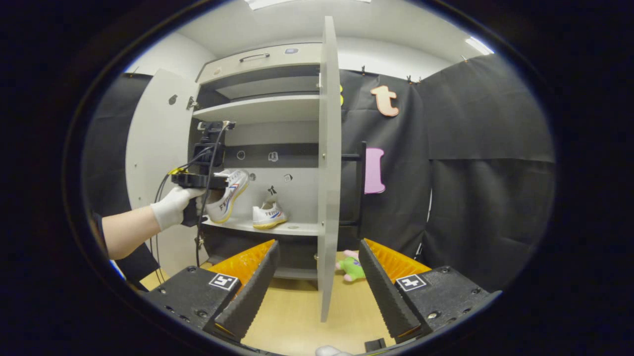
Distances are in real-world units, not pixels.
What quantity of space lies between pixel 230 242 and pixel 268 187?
1.173 feet

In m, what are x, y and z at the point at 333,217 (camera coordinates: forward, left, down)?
(0.171, -0.016, 0.045)

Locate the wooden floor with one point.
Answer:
[297,316]

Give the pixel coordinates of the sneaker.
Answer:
(228, 195)

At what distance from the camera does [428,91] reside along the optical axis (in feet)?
2.292

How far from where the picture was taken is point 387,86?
0.832 metres

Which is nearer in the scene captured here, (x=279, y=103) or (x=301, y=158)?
(x=279, y=103)

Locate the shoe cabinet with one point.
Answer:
[257, 99]

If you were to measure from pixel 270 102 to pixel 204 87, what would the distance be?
334 mm

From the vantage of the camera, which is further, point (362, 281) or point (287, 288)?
point (362, 281)

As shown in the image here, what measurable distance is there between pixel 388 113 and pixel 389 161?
1.190ft

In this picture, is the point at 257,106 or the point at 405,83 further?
the point at 405,83

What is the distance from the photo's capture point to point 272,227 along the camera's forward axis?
483 millimetres

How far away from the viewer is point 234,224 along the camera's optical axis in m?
0.463

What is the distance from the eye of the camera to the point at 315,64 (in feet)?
1.211

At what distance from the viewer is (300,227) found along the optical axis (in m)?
0.500

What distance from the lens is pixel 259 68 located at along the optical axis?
0.366 meters

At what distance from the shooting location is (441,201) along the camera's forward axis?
0.826 m

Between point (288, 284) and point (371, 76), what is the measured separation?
1452 millimetres

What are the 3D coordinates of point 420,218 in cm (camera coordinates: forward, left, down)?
(96.1, -74.6, 30.4)
